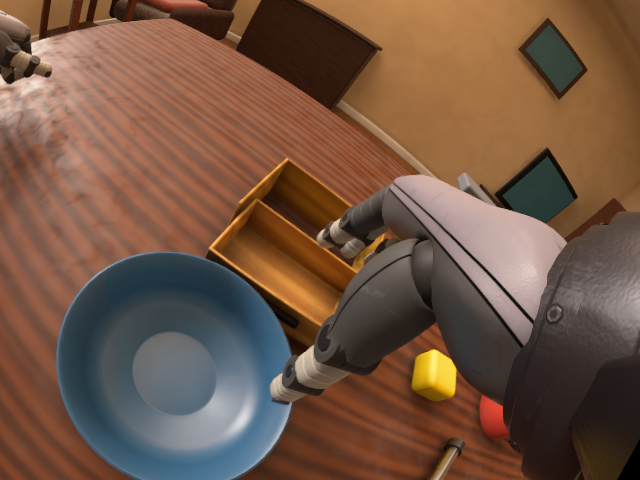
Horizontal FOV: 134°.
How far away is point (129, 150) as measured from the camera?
244mm

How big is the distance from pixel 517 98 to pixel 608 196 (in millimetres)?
2054

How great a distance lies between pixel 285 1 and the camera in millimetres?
2036

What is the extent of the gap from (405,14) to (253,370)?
3.297 meters

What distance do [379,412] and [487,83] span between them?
10.836ft

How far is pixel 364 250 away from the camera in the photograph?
0.327 meters

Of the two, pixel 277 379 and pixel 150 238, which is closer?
pixel 277 379

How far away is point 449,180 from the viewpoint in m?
3.141

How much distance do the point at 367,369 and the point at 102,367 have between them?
165 mm

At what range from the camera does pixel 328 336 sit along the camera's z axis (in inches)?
3.82

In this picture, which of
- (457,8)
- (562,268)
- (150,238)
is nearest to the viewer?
(562,268)

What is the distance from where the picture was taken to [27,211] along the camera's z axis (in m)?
0.143

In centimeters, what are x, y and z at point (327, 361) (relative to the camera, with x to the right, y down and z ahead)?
(0.3, 4.4, 9.2)

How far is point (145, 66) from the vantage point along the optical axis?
34.0cm

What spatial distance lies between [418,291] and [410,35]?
10.641 ft

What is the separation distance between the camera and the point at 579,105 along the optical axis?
6.187 feet

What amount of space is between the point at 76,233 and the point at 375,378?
31.5 centimetres

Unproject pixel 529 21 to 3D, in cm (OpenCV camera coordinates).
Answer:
(222.7, -232.3, 161.9)

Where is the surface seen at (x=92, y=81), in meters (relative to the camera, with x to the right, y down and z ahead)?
(-0.339, -0.236, 0.258)

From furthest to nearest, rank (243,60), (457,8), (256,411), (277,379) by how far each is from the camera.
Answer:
(457,8), (243,60), (256,411), (277,379)

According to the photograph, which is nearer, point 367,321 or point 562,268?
point 562,268

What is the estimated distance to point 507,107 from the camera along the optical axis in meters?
2.334

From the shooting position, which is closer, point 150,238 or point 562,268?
point 562,268
